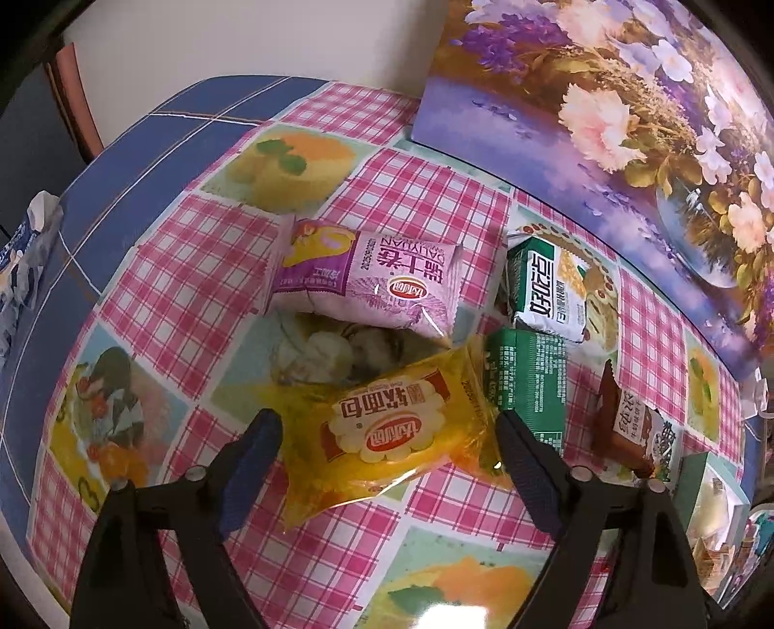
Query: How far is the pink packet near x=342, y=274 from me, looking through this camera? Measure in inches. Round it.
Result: 5 in
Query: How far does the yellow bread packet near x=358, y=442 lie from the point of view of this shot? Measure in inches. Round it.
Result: 4 in
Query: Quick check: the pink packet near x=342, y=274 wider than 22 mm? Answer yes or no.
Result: yes
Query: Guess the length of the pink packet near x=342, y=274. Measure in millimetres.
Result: 100 mm
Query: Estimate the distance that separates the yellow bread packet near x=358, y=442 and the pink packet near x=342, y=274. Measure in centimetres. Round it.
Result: 8 cm
